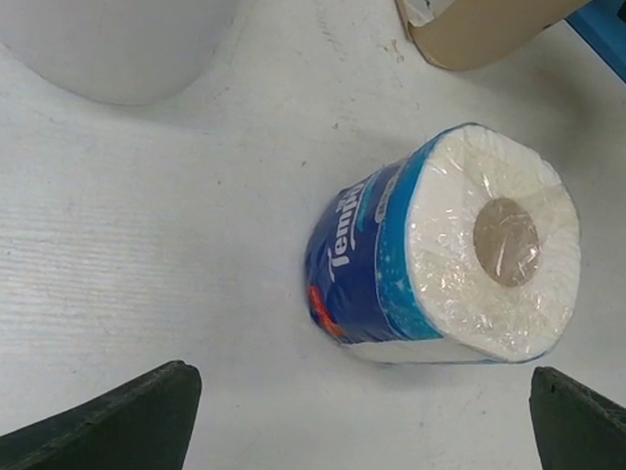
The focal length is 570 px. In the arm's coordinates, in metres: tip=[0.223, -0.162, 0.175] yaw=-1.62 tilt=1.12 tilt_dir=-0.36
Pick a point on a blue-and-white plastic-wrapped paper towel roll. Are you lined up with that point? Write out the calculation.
Blue-and-white plastic-wrapped paper towel roll: pixel (443, 254)
Where the gripper would land if it went straight down: (198, 382)
Offset right in the picture ≈ 0.071 m
Offset up in the picture ≈ 0.053 m
Picture right, in the arm's axes = (cos(yaw), sin(yaw)) = (cos(-1.62), sin(-1.62)) = (-0.049, -0.999)
Picture up, in the arm's axes = (-sin(yaw), cos(yaw)) = (0.999, -0.049)
Move = offset right × picture right + offset up × picture up = 0.071 × (-0.049, -0.999) + 0.053 × (0.999, -0.049) = (0.049, -0.074) m
New position = tip + move = (0.223, -0.162) + (0.049, -0.074) = (0.272, -0.236) m
Distance to move = √(0.049² + (-0.074)²) = 0.089 m
Lined up (within 0.02 m)? 0.089 ≥ 0.02, so no
